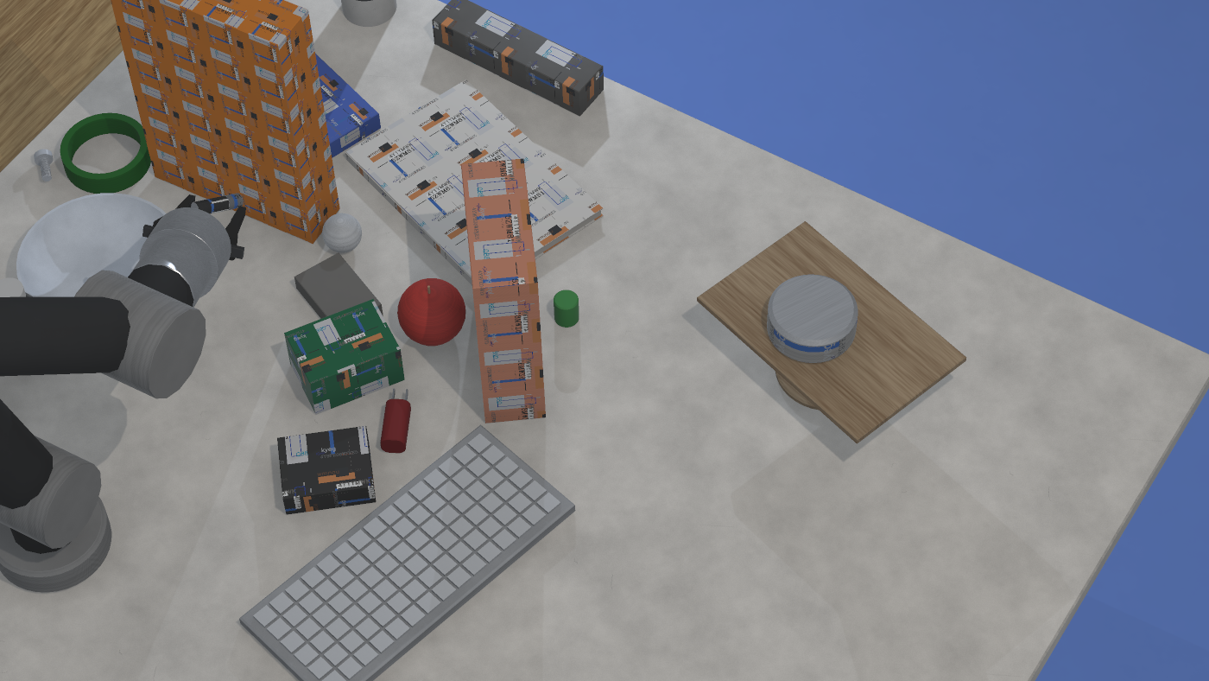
From the lens, the box @ <344, 356> is about 2.36 m away.
From the viewpoint of this photo, pixel <47, 368> is 2.02 m away.
The camera sees the battery @ <219, 203> at a depth of 2.32 m.
The z-distance from the camera to pixel <830, 633> is 2.23 m.
